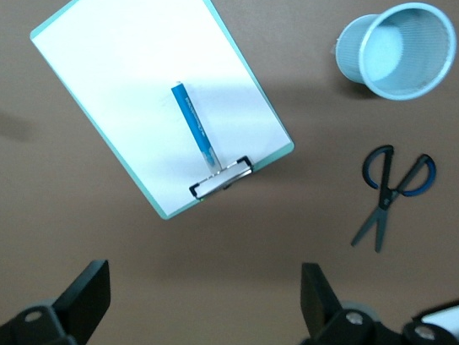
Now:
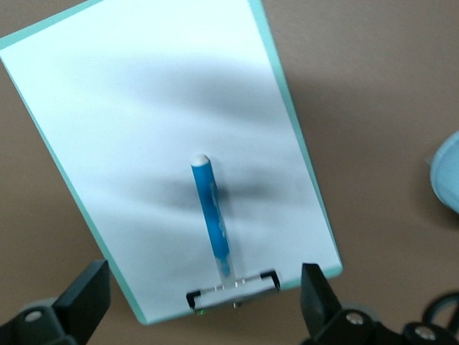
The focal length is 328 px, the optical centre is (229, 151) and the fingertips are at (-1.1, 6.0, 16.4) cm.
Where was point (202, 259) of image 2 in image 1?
[195, 159]
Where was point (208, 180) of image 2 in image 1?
[184, 96]
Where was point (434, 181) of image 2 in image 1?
[339, 64]
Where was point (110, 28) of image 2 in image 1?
[99, 8]
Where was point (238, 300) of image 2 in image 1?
[226, 183]
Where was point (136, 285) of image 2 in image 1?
[154, 189]
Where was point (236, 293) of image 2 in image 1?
[223, 178]
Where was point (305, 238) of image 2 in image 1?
[262, 127]
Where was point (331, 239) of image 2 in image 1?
[279, 124]
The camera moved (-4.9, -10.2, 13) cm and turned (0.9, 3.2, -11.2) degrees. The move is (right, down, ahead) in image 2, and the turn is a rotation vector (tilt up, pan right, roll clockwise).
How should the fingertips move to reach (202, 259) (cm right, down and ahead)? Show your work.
Match in image 1: (195, 159)
Lens distortion: small
With the camera's turn undone = (195, 159) rotated by (-0.9, -3.2, 11.2) degrees = (175, 156)
Disparity in y = 156 - 259 = -103 px
Pixels from centre = 156 - 151 = 5 px
Depth = (focal length * move down - pixels from centre * move ahead) / disparity = (328 * (-10.2) - 5 * 13) / (-103) = (-3345.6 - 65) / (-103) = -3410.6 / (-103) = 33.1 cm
Right of the camera = (x - centre x) * depth / focal length = (202 - 229) * 33.1 / 328 = -2.7 cm
Down from the camera = (y - centre y) * depth / focal length = (259 - 151) * 33.1 / 328 = 10.9 cm
Offset = (right, down, depth) - fingertips = (-2.7, 10.9, 33.1) - (-1.1, 6.0, 16.4) = (-1.6, 4.9, 16.7) cm
Between the fingers? no
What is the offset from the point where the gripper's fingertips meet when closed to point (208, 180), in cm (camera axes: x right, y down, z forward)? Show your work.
Match in image 1: (184, 96)
Lens distortion: small
With the camera's turn undone = (184, 96) rotated by (-0.9, -3.2, 11.2) degrees = (177, 91)
Disparity in y = 91 - 180 = -89 px
Pixels from centre = 91 - 151 = -60 px
Depth = (focal length * move down - pixels from centre * move ahead) / disparity = (328 * (-10.2) - (-60) * 13) / (-89) = (-3345.6 - (-780)) / (-89) = -2565.6 / (-89) = 28.8 cm
Right of the camera = (x - centre x) * depth / focal length = (208 - 229) * 28.8 / 328 = -1.8 cm
Down from the camera = (y - centre y) * depth / focal length = (180 - 151) * 28.8 / 328 = 2.5 cm
Offset = (right, down, depth) - fingertips = (-1.8, 2.5, 28.8) - (-1.1, 6.0, 16.4) = (-0.7, -3.5, 12.4) cm
Between the fingers? no
